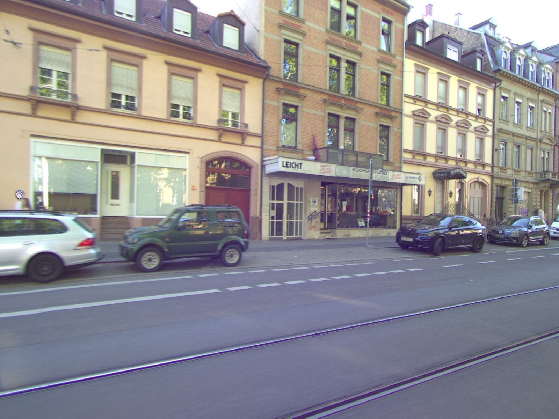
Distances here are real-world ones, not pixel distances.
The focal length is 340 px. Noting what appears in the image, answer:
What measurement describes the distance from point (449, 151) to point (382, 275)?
68.3 ft

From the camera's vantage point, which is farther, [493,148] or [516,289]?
[493,148]

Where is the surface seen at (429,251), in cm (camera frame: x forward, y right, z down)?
(1456, 642, 173)

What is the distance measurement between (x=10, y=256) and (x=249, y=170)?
11.3m

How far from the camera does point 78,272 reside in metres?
8.28

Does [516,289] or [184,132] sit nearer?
[516,289]

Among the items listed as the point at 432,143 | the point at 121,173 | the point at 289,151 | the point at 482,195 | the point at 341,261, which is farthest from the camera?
the point at 482,195

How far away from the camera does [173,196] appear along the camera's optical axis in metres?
15.4

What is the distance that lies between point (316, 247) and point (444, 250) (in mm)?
6014

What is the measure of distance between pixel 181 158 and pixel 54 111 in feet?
15.9

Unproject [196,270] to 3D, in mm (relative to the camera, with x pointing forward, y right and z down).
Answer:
(9032, -2163, 1527)

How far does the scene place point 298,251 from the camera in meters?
12.6

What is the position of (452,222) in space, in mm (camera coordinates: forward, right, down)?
(15049, 7707, 573)

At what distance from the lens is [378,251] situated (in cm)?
1384

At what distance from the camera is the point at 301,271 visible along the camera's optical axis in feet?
28.9

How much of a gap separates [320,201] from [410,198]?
6.18 meters

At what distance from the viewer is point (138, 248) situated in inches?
348

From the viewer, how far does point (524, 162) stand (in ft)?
103

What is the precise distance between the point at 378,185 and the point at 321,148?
4876mm

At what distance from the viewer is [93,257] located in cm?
822

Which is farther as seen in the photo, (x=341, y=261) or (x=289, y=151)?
(x=289, y=151)

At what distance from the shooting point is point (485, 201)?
28.1 metres

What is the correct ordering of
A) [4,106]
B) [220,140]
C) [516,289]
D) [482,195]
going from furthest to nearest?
[482,195]
[220,140]
[4,106]
[516,289]
